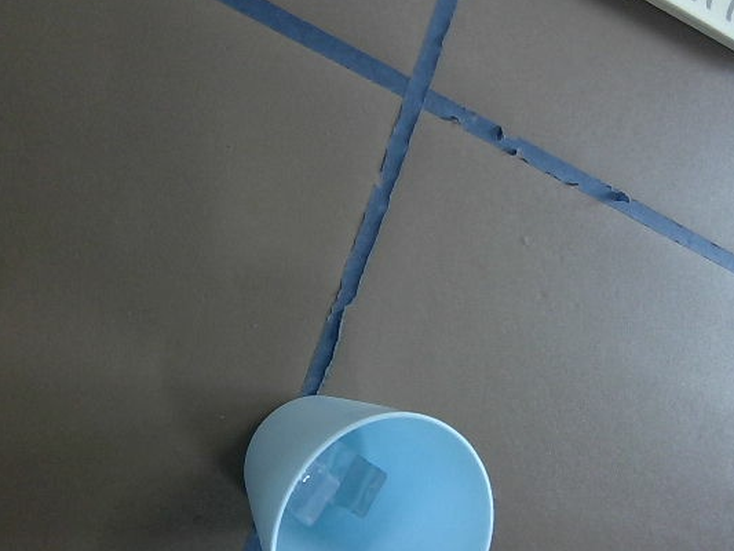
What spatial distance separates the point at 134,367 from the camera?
247 mm

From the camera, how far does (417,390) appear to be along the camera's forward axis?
0.294 metres

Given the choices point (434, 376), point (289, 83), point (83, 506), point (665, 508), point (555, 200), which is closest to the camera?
point (83, 506)

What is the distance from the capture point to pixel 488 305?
1.010 feet

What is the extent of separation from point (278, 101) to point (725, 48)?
0.869ft

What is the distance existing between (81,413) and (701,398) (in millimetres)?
325

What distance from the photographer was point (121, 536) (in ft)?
0.807

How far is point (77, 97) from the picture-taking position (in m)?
0.239

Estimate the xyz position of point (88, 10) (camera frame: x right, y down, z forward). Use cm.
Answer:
(-10.3, -9.8, 23.9)

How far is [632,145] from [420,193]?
0.424 ft

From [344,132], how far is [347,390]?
11.2 cm

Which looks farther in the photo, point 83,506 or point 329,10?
point 329,10

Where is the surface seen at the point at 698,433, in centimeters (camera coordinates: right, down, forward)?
(19.0, 9.1, 36.4)

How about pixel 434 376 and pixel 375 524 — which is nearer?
pixel 375 524

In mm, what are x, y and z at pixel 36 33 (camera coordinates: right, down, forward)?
(-119, -87, 233)

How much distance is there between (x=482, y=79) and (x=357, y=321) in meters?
0.129

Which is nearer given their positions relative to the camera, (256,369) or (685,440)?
(256,369)

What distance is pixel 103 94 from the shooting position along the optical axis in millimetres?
242

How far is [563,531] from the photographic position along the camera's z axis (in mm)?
328

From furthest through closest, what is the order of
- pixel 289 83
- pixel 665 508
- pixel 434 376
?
pixel 665 508
pixel 434 376
pixel 289 83

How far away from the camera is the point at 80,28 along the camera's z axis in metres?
0.238

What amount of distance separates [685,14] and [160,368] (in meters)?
0.320

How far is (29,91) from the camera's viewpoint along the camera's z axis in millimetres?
233
